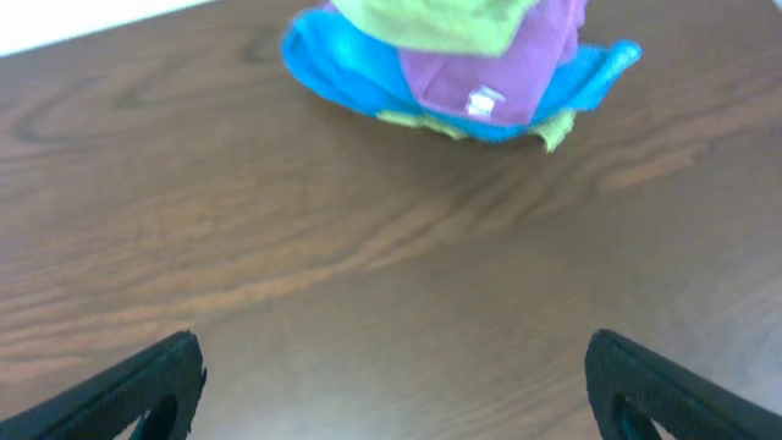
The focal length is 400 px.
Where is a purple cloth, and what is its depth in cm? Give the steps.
Position in the image: (486, 89)
Opposite edges: (420, 102), (576, 47)
Size in pixels = sqrt((576 - 420)^2 + (102 - 47)^2) = 165 px
Actual size: about 14.3 cm
Depth = focal length * actual size / size in pixels = 400 * 14.3 / 165 = 34.7 cm
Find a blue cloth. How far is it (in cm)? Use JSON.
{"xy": [343, 62], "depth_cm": 36.3}
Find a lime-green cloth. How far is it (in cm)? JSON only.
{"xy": [452, 26], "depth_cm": 30.1}
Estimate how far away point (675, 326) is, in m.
0.325
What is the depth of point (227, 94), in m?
0.407
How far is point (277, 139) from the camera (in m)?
0.389
